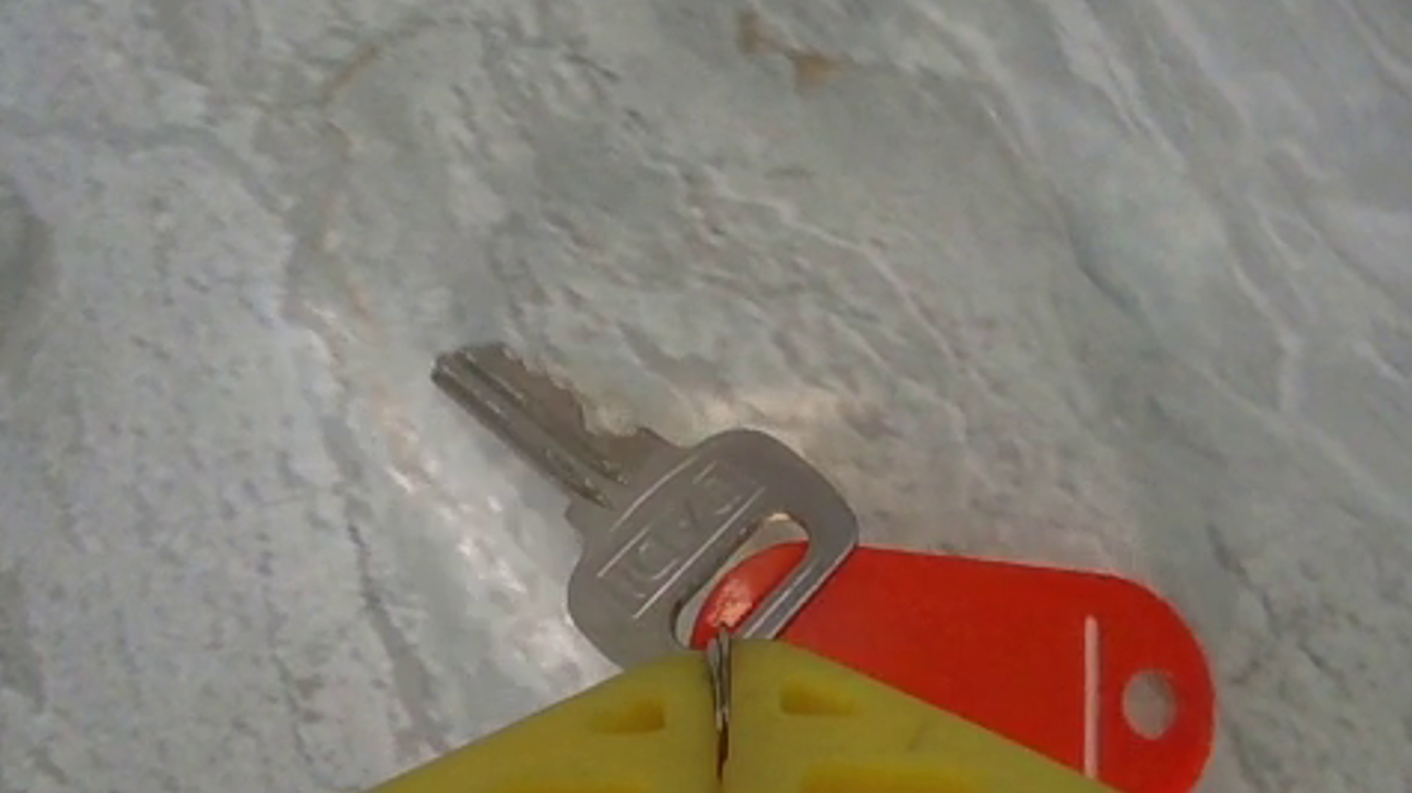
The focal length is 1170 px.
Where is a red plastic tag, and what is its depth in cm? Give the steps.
Position in the image: (1038, 654)
Edge pixels: (849, 562), (1210, 723)
Apparent span = √((1210 - 849)² + (723 - 562)²) = 395 px
Real span ≈ 3.6 cm
Depth = focal length · real span / apparent span = 1170 · 3.6 / 395 = 10.7 cm
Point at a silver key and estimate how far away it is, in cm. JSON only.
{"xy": [661, 509], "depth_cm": 10.8}
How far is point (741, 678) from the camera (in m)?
0.08
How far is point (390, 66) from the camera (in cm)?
13.7
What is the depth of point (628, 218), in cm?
12.7
